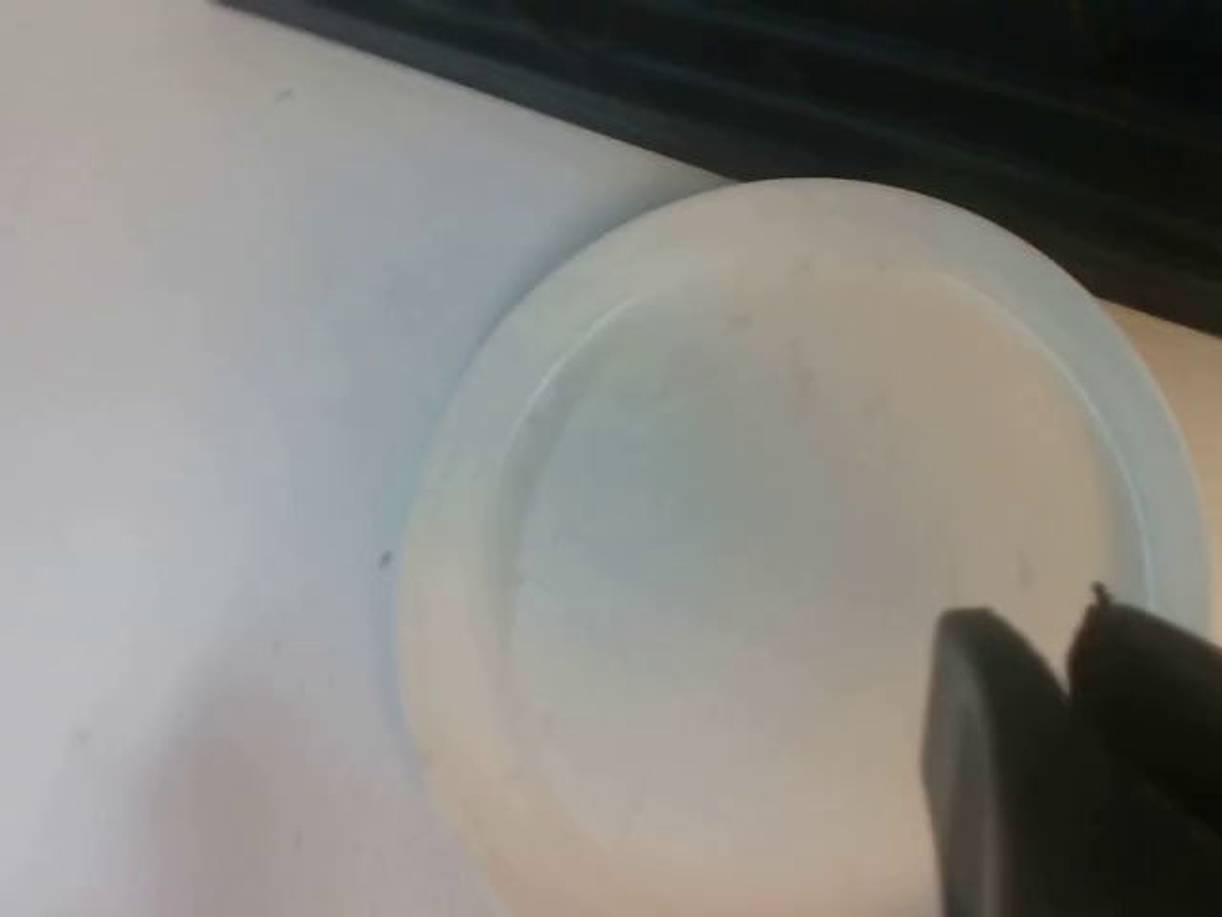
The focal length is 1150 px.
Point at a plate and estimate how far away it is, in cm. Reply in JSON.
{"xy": [799, 419], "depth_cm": 27.9}
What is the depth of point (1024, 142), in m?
0.238
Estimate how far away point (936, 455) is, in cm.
26.2
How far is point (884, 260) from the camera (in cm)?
26.8
